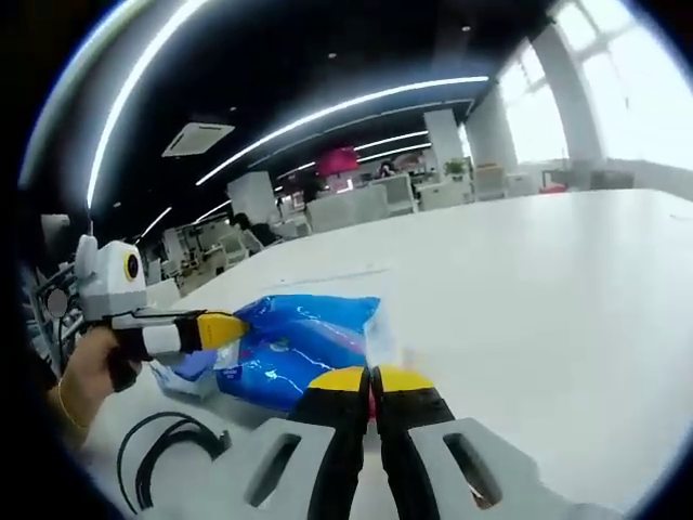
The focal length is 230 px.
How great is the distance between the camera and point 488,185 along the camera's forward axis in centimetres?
247.1

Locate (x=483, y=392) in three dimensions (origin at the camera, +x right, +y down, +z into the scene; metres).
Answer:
(0.082, 0.090, 0.127)

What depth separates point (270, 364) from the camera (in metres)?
0.132

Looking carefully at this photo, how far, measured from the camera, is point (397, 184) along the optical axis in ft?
7.049

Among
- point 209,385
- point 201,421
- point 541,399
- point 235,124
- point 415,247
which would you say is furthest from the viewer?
point 235,124

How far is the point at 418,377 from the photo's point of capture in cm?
9.3

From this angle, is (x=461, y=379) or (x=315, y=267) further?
(x=315, y=267)

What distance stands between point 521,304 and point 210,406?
0.339 m

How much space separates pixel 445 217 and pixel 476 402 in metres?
0.667

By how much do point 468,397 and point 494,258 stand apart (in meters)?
0.258

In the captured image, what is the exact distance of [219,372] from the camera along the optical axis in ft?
0.443

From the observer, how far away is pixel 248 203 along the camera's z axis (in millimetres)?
4027

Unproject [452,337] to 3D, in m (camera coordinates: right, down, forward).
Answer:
(0.079, 0.068, 0.195)

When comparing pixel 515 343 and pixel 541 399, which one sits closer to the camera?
pixel 541 399

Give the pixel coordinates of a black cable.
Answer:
[161,444]

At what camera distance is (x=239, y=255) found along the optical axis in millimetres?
2918

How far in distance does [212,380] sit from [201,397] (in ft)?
0.087

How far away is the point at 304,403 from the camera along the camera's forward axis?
0.237 feet
